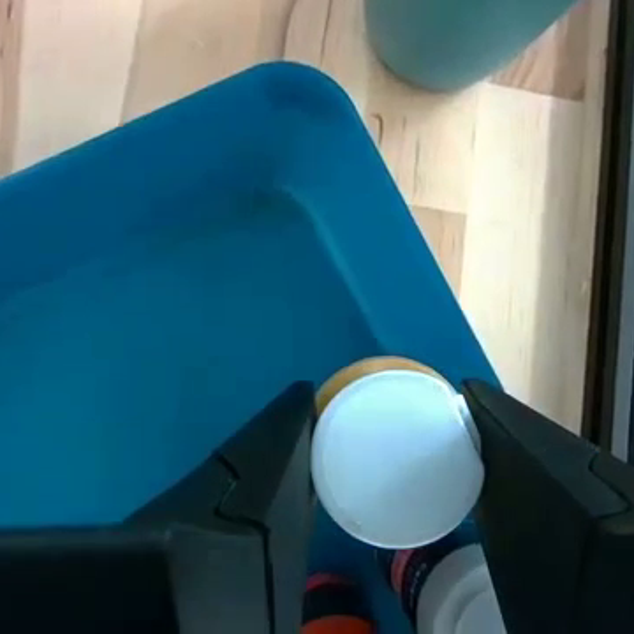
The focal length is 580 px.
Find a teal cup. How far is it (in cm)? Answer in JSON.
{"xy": [444, 41], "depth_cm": 17.9}
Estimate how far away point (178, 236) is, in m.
0.204
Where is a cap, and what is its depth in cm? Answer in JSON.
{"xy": [397, 472], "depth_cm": 8.6}
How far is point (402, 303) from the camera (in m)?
0.173
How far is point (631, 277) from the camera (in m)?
0.206
